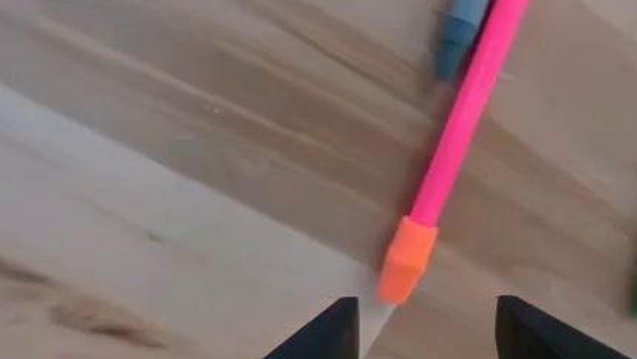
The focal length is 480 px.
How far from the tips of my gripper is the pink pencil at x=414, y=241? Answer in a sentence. The pink pencil at x=414, y=241 is 2.7 cm away.
